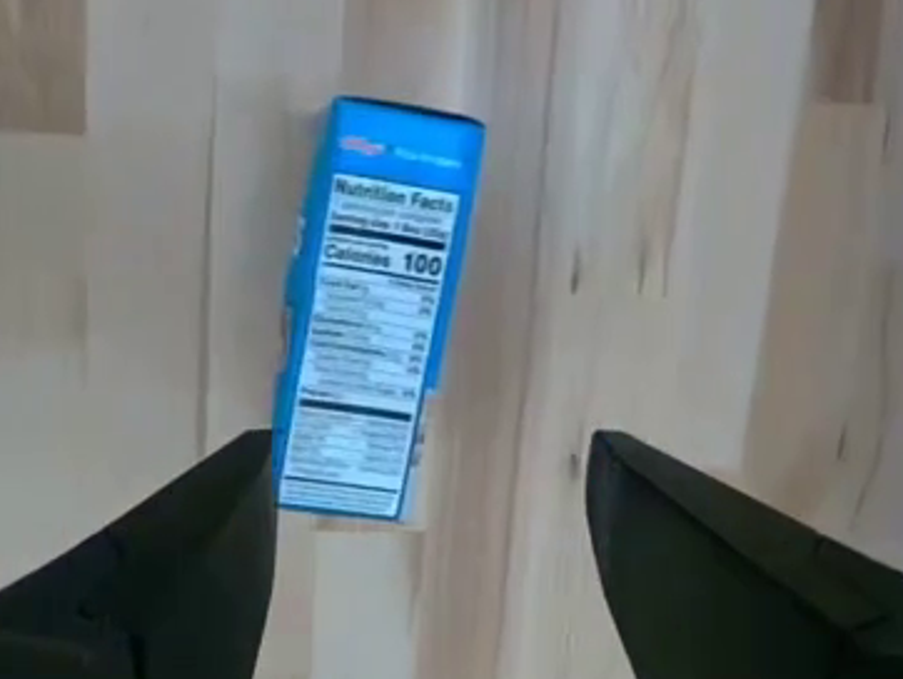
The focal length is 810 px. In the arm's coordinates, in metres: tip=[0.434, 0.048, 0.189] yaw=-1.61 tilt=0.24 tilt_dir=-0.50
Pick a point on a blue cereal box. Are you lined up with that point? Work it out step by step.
Blue cereal box: at (365, 415)
Where the gripper would land: (350, 328)
Offset right in the image: about 0.004 m
Offset up in the image: about -0.027 m
Image right, in the arm's axes = (cos(yaw), sin(yaw)) = (cos(-1.61), sin(-1.61)) = (-0.039, -0.999)
Image up, in the arm's axes = (-sin(yaw), cos(yaw)) = (0.999, -0.039)
Move = offset right * image right + offset up * image up = 0.004 * (-0.039, -0.999) + (-0.027) * (0.999, -0.039) = (-0.027, -0.003) m
Target = tip + move = (0.434, 0.048) + (-0.027, -0.003) = (0.407, 0.045) m
Distance to move = sqrt((-0.027)^2 + (-0.003)^2) = 0.027 m
Lined up (within 0.02 m)? 0.027 >= 0.02, so no
